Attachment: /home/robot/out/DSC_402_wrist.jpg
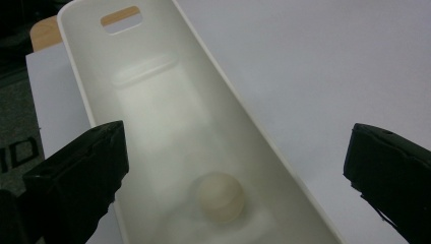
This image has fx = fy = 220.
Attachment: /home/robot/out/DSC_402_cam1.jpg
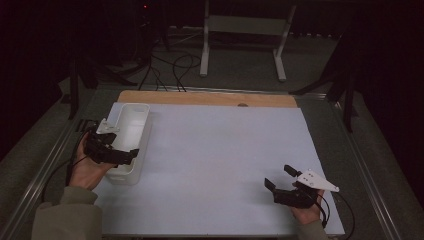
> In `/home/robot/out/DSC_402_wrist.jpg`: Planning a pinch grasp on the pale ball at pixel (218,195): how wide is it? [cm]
4.4cm.
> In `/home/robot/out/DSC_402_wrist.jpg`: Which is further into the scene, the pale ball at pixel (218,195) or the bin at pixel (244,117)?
The pale ball.
